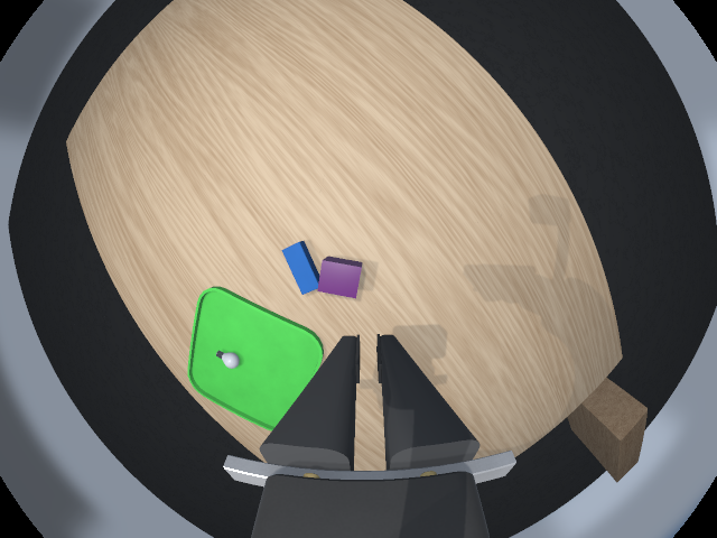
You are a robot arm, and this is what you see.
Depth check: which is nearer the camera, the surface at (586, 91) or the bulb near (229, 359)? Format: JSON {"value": "bulb near (229, 359)"}
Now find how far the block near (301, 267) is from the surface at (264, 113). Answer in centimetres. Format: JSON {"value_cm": 28.1}
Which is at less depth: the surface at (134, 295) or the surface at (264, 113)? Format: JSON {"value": "surface at (264, 113)"}
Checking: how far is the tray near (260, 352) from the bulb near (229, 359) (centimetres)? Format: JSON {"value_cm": 6.3}
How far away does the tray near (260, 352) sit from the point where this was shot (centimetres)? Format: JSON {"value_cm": 44.0}
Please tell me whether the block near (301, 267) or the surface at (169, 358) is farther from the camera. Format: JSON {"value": "surface at (169, 358)"}
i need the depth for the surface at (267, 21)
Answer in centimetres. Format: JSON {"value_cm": 33.7}
